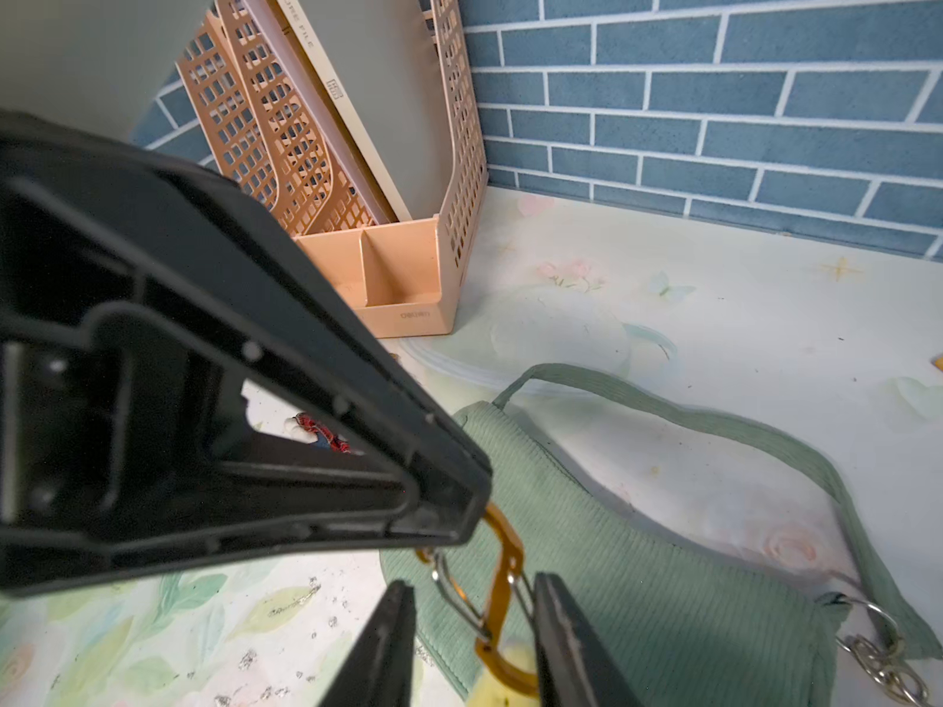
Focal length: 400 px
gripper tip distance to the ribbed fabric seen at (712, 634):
8.5 in
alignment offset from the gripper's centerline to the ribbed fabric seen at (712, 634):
5.6 in to the right and 5.6 in down
